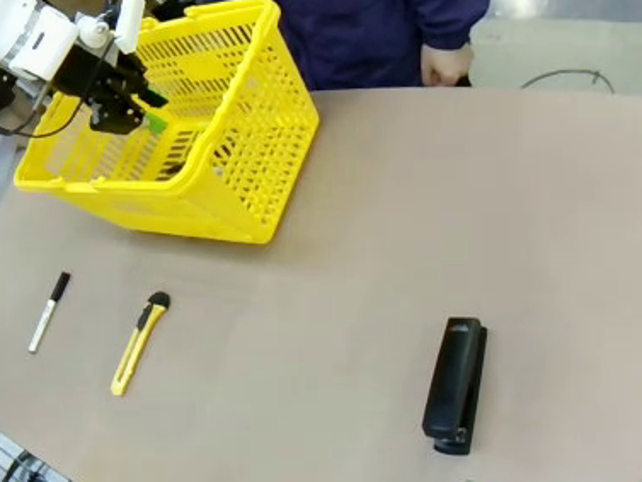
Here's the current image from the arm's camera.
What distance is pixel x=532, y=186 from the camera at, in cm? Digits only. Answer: 60.8
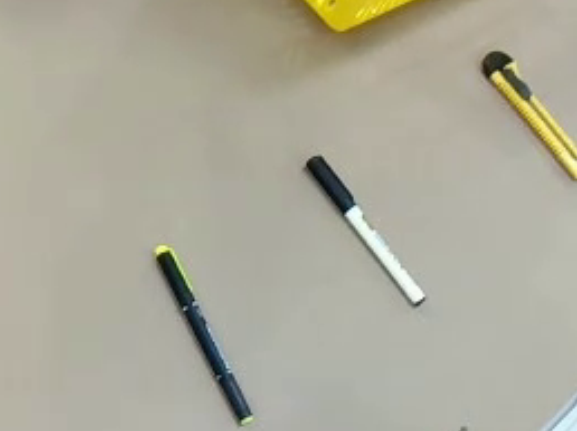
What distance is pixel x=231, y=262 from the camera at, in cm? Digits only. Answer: 56.8
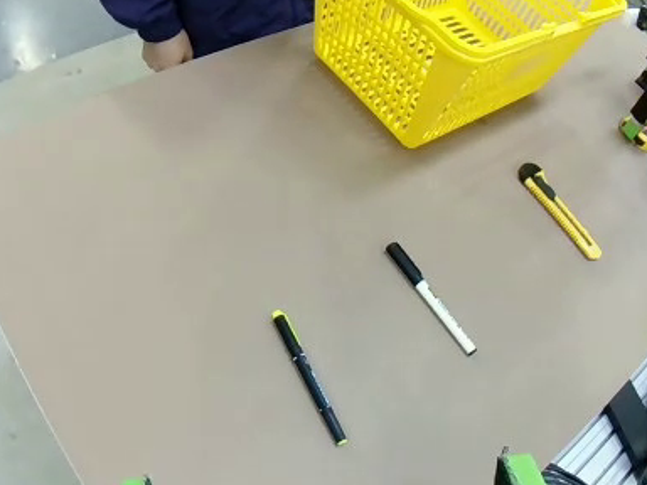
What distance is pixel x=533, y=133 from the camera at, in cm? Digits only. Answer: 77.7
